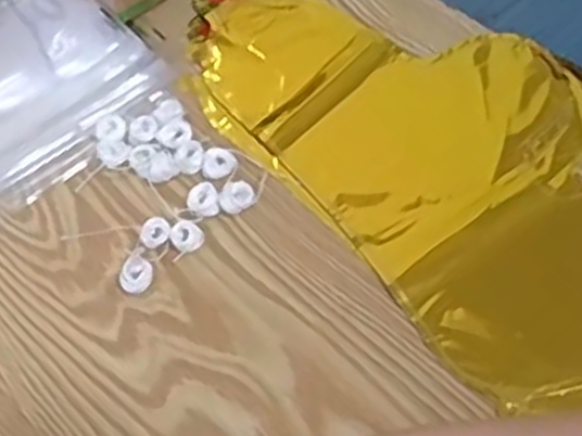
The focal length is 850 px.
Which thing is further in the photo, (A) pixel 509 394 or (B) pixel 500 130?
(B) pixel 500 130

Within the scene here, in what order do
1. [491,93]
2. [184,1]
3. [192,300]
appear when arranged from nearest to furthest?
1. [192,300]
2. [491,93]
3. [184,1]

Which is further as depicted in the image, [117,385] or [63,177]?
[63,177]

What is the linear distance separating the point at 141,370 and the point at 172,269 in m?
0.07

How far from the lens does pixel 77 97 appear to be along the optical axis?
0.63 metres

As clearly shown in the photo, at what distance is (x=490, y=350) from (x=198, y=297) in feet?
0.59

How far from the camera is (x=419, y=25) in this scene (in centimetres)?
62.8

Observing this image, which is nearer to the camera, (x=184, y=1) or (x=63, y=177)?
(x=63, y=177)

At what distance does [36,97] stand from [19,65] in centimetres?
3.3

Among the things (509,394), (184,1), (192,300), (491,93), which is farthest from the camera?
(184,1)

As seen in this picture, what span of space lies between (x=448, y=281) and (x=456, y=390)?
68mm

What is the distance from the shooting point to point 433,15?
63.3 centimetres

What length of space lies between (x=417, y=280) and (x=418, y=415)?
0.09 metres

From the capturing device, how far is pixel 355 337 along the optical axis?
0.50m

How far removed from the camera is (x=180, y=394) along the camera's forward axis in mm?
492

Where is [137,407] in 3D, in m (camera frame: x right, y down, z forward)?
(-0.088, 0.109, 0.493)

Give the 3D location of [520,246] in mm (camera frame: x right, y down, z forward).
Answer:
(140, 18, 511)

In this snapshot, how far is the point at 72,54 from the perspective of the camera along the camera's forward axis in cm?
66.1

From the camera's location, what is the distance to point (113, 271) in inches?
21.42

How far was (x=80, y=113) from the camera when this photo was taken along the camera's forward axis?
0.62 m

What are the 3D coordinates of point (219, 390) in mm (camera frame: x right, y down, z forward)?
(-41, 100, 491)

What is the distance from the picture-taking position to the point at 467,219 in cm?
53.2

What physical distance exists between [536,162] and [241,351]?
0.23m
